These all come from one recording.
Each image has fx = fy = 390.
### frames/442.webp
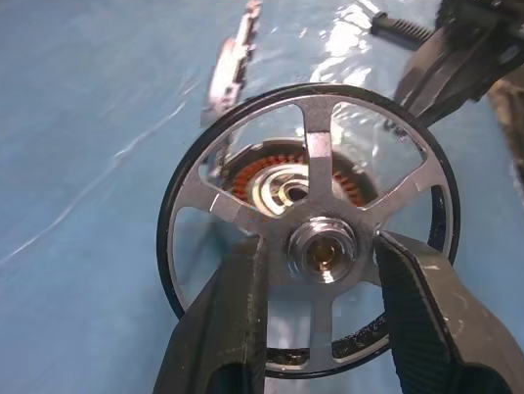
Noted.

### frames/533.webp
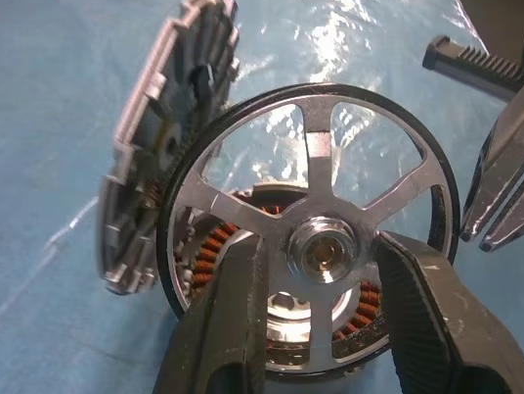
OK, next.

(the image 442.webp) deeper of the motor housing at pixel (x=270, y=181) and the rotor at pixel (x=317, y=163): the motor housing
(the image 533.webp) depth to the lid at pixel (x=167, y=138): 97 mm
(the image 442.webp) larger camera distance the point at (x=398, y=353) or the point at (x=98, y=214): the point at (x=98, y=214)
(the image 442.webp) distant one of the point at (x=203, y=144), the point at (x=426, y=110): the point at (x=426, y=110)
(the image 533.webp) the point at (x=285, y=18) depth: 425 mm
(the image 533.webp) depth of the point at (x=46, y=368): 146 mm
